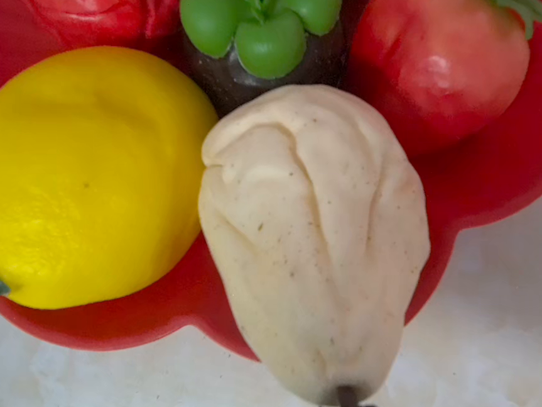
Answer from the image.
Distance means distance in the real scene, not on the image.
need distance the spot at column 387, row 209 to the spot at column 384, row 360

33 mm.

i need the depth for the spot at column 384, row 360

94 mm.

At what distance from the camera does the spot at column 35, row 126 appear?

121 mm.

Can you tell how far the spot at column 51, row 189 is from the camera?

118 mm.

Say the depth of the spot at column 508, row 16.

120 mm.

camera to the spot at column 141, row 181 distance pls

121 mm.

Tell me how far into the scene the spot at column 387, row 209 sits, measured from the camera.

102 mm.

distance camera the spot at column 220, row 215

111 mm.

